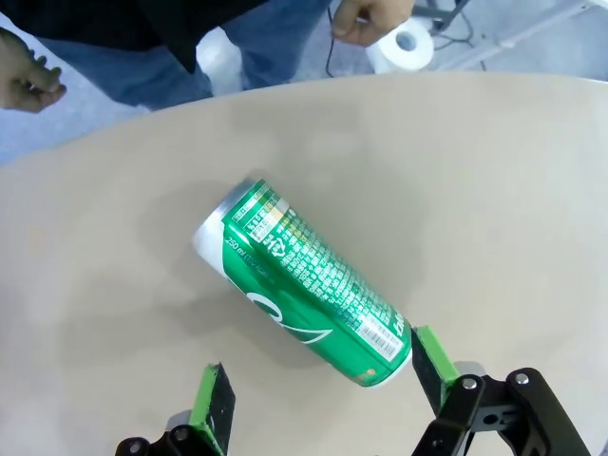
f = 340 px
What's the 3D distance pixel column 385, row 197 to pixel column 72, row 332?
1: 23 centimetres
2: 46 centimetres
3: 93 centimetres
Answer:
1
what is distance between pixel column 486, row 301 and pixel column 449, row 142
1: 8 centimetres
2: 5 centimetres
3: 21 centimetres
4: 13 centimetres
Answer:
4
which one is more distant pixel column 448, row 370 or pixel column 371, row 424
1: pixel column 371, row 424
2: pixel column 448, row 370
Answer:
1
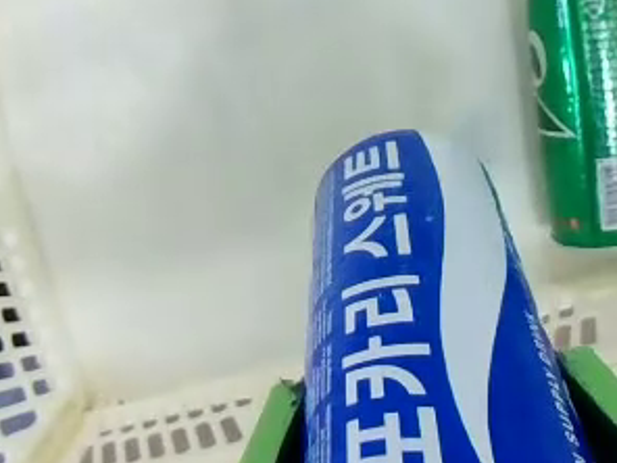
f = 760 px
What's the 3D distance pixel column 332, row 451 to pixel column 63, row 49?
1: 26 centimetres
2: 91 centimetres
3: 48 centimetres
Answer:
1
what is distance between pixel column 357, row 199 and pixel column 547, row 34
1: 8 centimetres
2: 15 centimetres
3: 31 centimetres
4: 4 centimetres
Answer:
2
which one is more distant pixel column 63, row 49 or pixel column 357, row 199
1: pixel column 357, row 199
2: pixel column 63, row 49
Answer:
2
